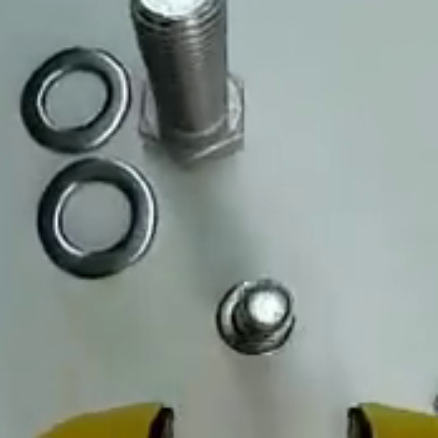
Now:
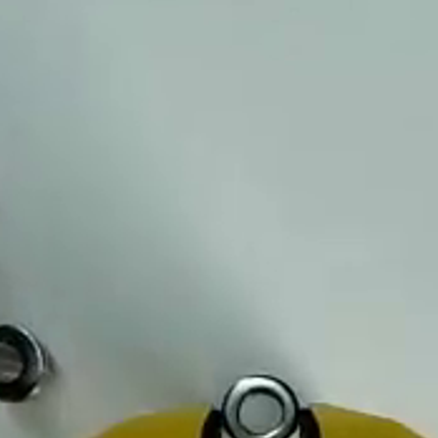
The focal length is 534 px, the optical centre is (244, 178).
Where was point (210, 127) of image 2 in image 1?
out of view
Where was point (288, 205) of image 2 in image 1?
out of view
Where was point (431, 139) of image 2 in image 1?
out of view
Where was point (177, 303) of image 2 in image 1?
[407, 287]
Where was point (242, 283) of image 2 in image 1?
out of view
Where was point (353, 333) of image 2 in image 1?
out of view
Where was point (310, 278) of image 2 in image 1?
out of view
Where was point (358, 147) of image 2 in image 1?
out of view
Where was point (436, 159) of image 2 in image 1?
out of view
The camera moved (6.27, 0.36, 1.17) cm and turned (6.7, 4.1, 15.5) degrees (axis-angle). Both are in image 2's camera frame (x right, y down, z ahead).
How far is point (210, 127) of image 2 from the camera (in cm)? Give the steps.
Match in image 1: out of view, so can't triangulate
Estimated depth ≈ 15.6 cm
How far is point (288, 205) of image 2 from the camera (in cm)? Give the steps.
Match in image 1: out of view, so can't triangulate
Estimated depth ≈ 14.5 cm
